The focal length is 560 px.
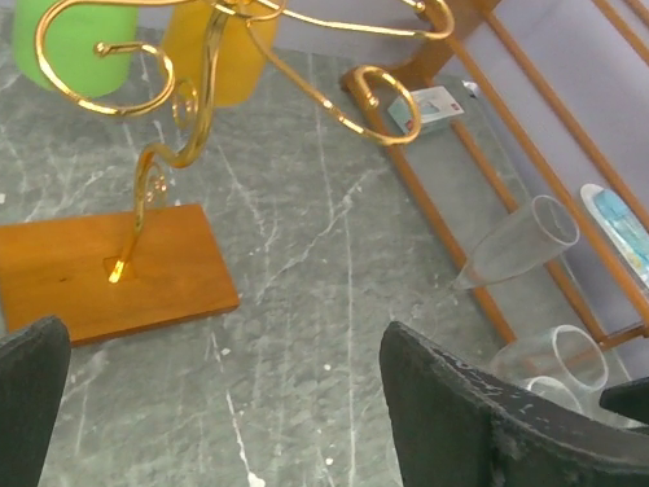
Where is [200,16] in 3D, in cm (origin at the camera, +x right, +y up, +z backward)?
(-8.6, 15.7, -38.2)

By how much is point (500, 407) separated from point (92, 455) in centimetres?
41.6

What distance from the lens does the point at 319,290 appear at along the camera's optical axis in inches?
24.66

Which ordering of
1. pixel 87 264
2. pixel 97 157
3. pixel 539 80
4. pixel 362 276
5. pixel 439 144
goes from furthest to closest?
1. pixel 439 144
2. pixel 539 80
3. pixel 362 276
4. pixel 97 157
5. pixel 87 264

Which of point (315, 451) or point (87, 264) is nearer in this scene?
point (87, 264)

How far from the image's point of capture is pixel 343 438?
1.794ft

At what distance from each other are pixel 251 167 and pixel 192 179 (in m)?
0.085

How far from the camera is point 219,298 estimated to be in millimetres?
532

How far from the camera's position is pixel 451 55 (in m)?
0.898

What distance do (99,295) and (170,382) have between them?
10.0 cm

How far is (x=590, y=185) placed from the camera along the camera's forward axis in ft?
2.336

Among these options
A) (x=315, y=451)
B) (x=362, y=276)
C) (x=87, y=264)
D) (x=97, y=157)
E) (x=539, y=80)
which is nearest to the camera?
(x=87, y=264)

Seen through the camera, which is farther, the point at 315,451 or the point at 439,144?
the point at 439,144

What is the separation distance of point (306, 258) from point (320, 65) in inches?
13.98

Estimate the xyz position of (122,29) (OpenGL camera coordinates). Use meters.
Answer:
(-0.134, 0.142, -0.358)

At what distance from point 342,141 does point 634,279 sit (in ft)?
1.255

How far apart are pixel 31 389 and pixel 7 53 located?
0.595 meters

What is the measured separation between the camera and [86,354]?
1.500ft

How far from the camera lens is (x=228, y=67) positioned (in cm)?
39.9

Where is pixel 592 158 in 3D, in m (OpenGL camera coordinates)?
(0.334, 0.106, -0.761)

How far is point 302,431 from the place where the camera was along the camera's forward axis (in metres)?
0.527

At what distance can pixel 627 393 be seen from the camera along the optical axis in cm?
38.3

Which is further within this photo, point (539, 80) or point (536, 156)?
point (539, 80)
